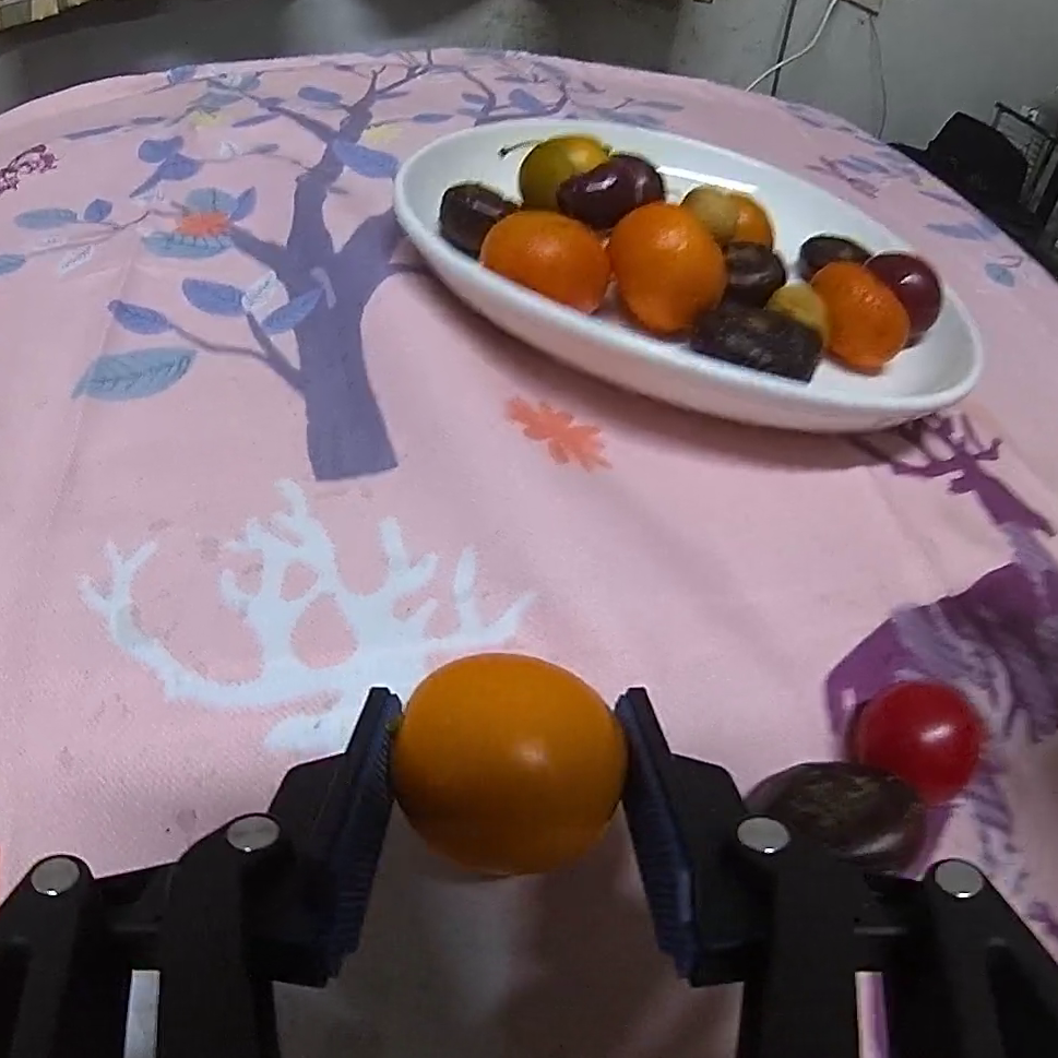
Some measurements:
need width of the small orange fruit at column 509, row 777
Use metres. 0.038 m
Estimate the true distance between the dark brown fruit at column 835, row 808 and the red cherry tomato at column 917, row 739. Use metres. 0.031 m
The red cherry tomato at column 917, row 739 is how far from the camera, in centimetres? 11.8 cm
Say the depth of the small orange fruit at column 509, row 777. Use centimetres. 9.4 cm
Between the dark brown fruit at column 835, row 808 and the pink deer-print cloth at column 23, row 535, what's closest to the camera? The dark brown fruit
